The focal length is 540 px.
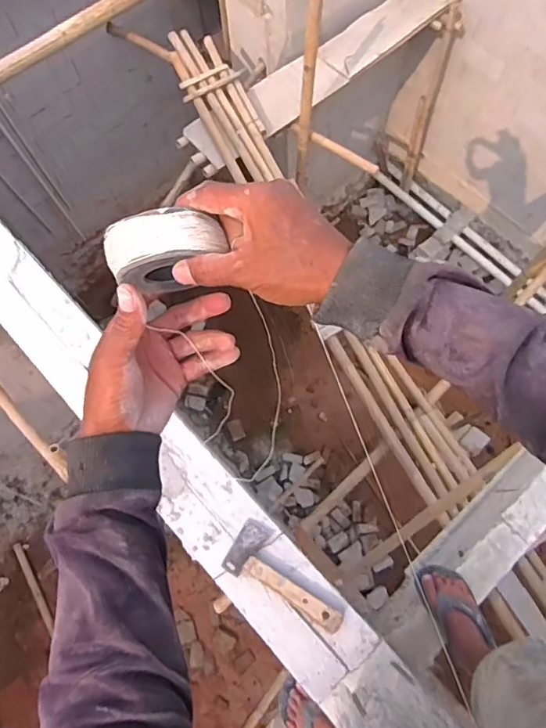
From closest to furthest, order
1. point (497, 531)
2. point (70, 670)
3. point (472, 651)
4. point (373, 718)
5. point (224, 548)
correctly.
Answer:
point (70, 670) → point (373, 718) → point (224, 548) → point (472, 651) → point (497, 531)

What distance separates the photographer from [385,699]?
89.4 cm

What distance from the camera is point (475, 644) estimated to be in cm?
116.1

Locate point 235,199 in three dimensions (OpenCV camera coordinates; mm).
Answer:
(-25, -110, 361)

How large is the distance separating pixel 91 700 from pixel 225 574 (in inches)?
26.59

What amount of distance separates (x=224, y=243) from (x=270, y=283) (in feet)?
0.207

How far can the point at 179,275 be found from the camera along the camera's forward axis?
388 mm

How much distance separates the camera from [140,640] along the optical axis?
1.163ft

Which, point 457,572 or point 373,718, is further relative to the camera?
point 457,572

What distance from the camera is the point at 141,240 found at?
1.233 ft

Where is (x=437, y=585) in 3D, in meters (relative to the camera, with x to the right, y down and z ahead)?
(0.377, 0.506, 1.232)

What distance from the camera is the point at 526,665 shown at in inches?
30.56

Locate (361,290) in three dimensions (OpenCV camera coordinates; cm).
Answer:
(5.7, -4.8, 34.6)

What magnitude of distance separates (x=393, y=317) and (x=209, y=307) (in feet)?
0.563

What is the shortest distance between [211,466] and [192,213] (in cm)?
75.4

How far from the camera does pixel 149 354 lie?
0.445 m

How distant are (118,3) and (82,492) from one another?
2432 millimetres

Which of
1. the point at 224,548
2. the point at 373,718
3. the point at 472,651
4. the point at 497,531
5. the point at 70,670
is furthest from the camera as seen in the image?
the point at 497,531

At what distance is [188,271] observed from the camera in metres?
0.384

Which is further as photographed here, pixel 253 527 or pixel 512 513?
pixel 512 513

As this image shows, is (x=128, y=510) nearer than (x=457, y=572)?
Yes

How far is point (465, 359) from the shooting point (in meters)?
0.349

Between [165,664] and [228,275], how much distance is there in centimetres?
26.3
